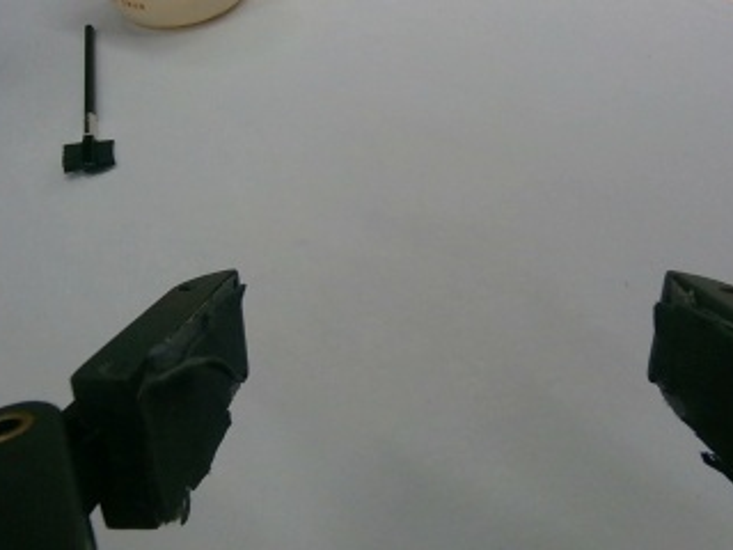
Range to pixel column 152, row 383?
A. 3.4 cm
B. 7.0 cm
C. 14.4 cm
B. 7.0 cm
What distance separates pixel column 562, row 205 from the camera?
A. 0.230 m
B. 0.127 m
A. 0.230 m
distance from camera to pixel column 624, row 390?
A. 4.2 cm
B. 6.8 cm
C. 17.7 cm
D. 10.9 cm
C. 17.7 cm
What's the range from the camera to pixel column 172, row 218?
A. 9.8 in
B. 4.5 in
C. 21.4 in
A. 9.8 in
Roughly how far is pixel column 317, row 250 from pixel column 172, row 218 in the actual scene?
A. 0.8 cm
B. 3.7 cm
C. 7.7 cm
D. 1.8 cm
C. 7.7 cm
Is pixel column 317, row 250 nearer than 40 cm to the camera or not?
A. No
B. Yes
B. Yes
